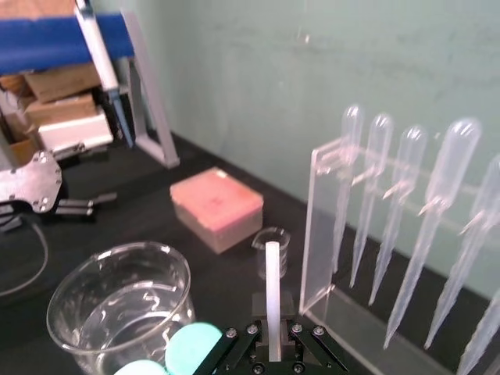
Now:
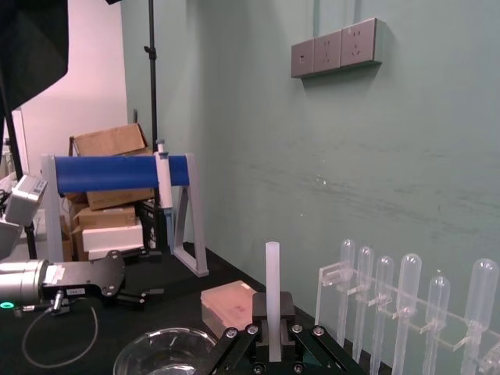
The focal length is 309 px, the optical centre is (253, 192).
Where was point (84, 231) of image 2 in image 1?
[41, 128]
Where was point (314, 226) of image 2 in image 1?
[296, 95]
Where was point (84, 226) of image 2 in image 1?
[39, 122]
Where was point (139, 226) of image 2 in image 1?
[102, 116]
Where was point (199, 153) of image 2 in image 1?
[151, 17]
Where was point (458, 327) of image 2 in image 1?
hidden
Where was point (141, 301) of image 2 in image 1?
[89, 211]
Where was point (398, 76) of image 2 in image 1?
out of view
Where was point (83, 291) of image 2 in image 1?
[9, 209]
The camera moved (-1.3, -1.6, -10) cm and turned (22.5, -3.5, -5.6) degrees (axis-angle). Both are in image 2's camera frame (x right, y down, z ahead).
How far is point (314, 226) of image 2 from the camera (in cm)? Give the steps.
Match in image 1: (296, 95)
Lens distortion: small
Without the rotation = (296, 95) rotated by (-22.5, 3.5, 5.6) degrees = (317, 224)
Disparity in x = 317 − 314 = 3 px, too small to triangulate
Estimated depth ≈ 89.9 cm
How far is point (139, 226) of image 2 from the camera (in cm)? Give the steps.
Match in image 1: (102, 116)
Lens distortion: small
Without the rotation = (102, 116) rotated by (-22.5, 3.5, 5.6) degrees = (130, 227)
Disparity in x = 130 − 139 = -9 px, too small to triangulate
Estimated depth ≈ 178.2 cm
